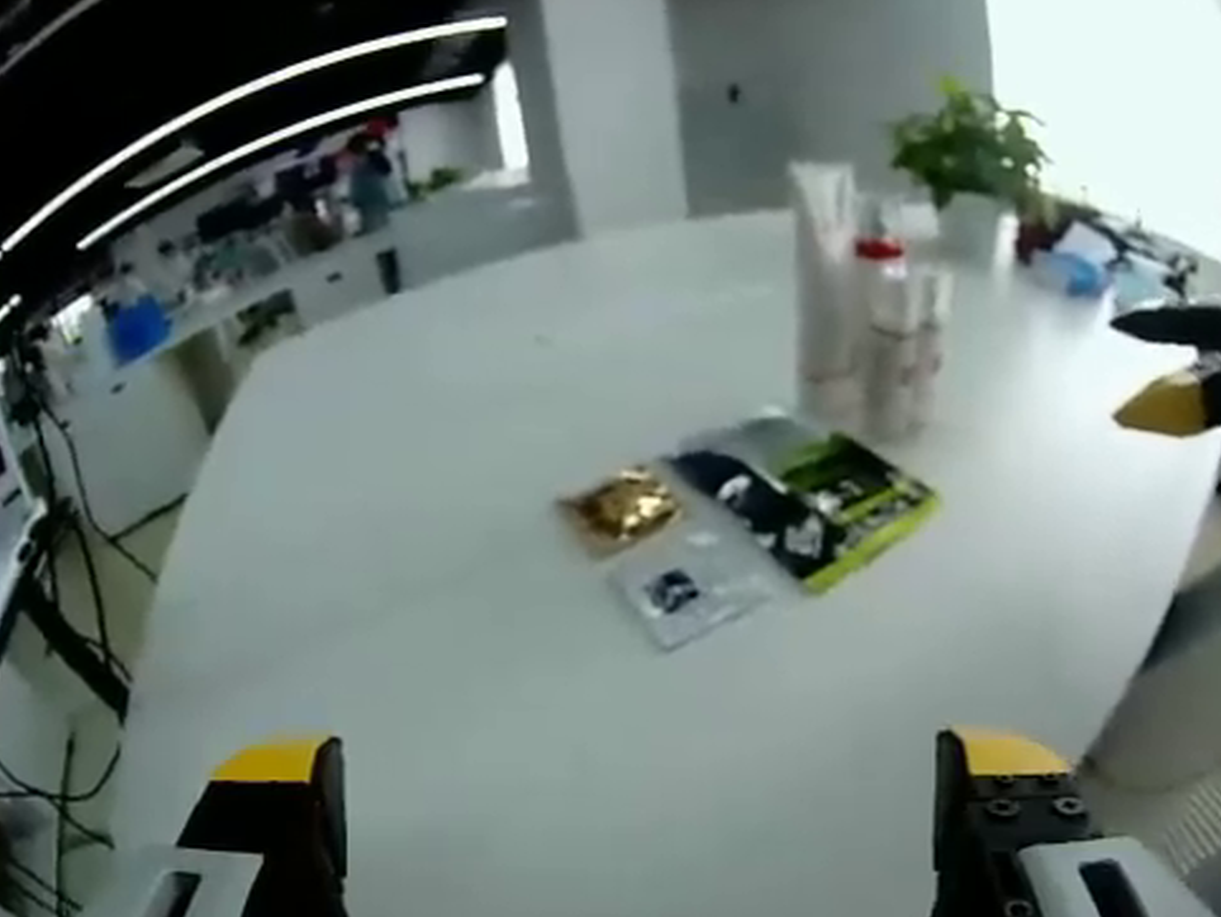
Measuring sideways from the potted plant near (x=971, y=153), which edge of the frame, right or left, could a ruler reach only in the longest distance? left
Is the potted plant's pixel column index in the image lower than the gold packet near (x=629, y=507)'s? no
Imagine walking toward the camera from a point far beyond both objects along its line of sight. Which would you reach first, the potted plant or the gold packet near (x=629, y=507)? the potted plant
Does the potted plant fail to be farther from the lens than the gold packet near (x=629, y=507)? no
